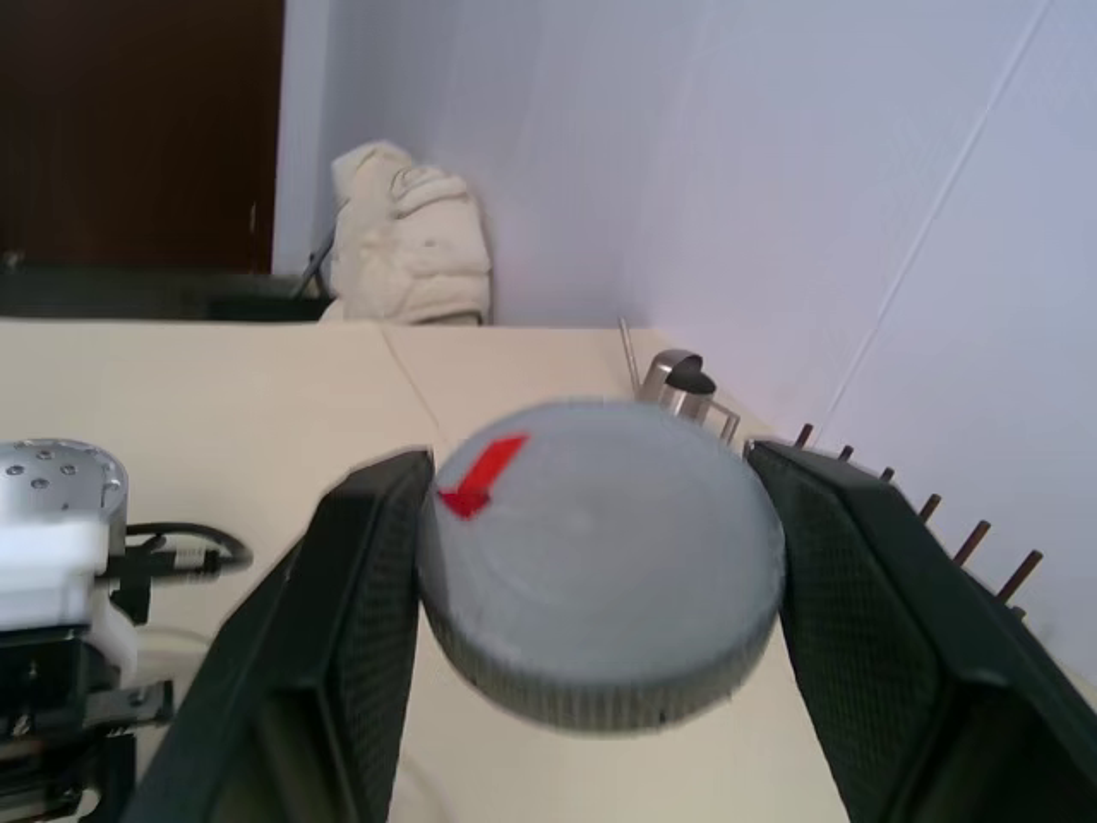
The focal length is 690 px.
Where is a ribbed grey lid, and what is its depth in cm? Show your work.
Location: (607, 595)
Endpoints: (419, 565), (782, 565)
Size in the image = 782 - 419 = 363 px
Actual size ≈ 4.5 cm
Depth = focal length * actual size / size in the image = 690 * 4.5 / 363 = 8.6 cm
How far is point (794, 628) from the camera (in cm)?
8.7
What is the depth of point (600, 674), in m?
0.073
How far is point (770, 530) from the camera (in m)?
0.087
